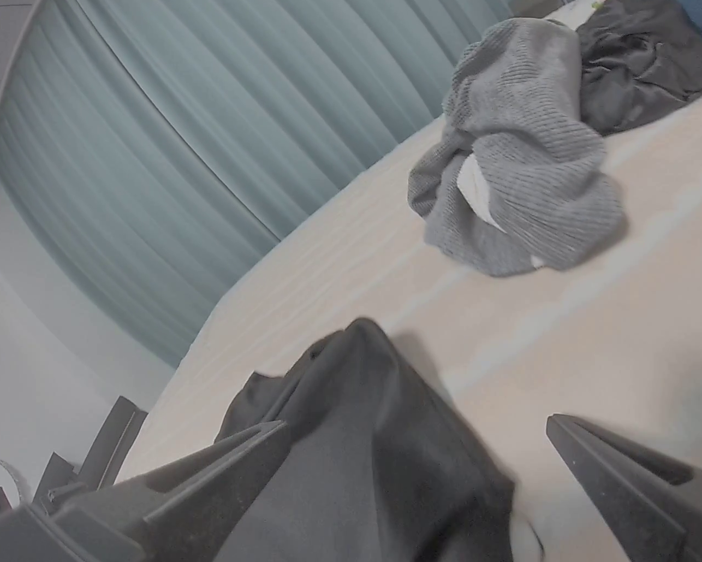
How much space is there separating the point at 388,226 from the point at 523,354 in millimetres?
266

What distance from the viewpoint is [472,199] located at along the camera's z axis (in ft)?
0.567

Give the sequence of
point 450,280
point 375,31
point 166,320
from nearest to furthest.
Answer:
point 450,280
point 375,31
point 166,320

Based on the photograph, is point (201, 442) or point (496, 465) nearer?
point (496, 465)

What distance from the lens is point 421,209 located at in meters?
0.280

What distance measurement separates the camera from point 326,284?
360mm

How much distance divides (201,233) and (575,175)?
175.1 cm

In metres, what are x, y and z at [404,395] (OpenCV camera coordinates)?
(0.022, 0.051, 0.118)

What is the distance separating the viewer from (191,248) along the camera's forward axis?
1611 mm

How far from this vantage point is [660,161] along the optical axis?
10.2 centimetres

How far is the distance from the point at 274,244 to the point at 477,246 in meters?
1.482

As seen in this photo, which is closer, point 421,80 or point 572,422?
point 572,422

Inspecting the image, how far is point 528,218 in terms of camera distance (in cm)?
11.8

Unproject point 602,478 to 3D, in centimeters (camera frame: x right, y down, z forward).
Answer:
(5.9, 5.0, 4.2)

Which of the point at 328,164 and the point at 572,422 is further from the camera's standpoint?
the point at 328,164

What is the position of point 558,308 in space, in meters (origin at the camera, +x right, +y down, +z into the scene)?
(0.095, 0.013, 0.108)

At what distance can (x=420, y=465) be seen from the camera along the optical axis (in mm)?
96

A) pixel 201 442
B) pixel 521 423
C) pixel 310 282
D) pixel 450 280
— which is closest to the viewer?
pixel 521 423

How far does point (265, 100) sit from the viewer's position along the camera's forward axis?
1.166 m

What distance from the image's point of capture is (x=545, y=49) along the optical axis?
12.5 centimetres

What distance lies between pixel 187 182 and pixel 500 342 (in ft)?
5.519

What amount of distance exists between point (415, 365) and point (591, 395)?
93mm

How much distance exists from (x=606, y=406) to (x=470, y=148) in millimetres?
215
